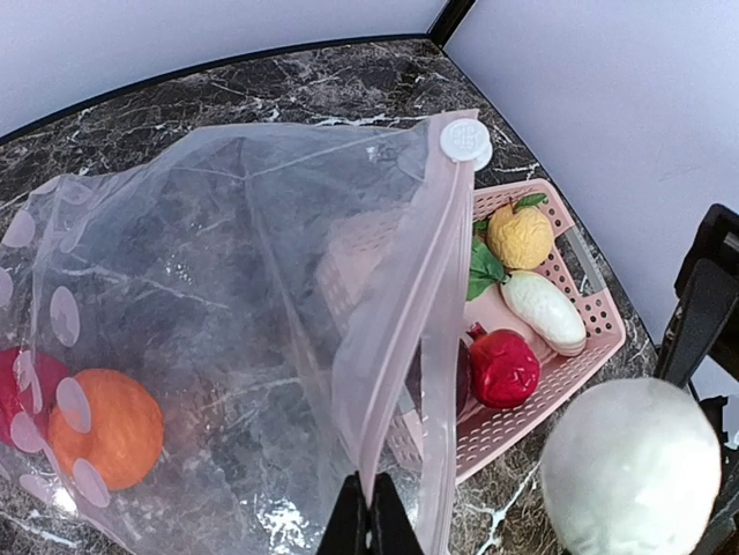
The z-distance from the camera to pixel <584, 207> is 23.9 inches.
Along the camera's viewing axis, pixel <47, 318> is 9.7 inches out.
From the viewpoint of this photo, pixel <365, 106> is 18.6 inches away.
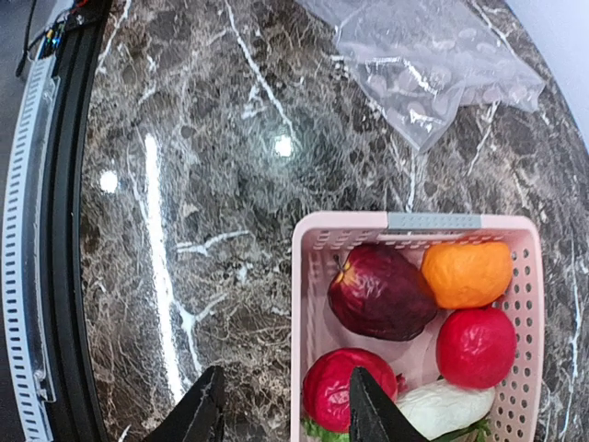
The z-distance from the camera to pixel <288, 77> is 12.9 inches.
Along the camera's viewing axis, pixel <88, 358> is 9.9 inches out.
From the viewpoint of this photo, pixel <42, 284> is 10.5 inches away.
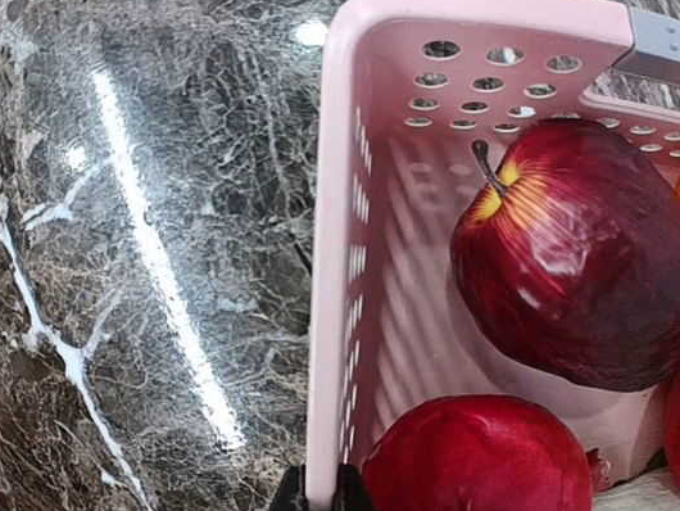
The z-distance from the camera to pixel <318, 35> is 6.2 inches.
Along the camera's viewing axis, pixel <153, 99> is 6.4 inches out.
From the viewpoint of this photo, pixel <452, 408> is 4.6 inches away.
